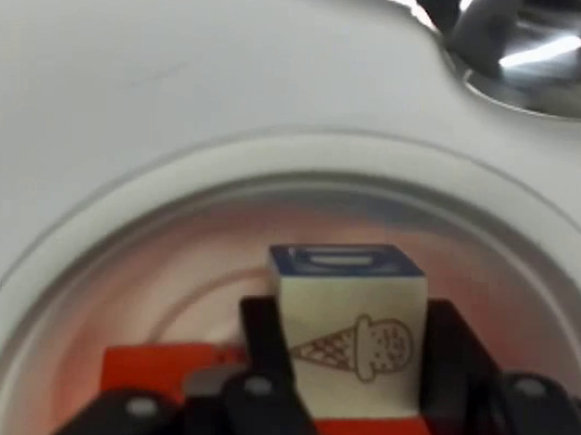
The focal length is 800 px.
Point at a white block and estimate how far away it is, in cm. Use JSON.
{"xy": [350, 285], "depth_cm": 16.0}
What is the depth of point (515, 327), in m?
0.202
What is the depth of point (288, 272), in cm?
16.5
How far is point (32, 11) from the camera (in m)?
0.194
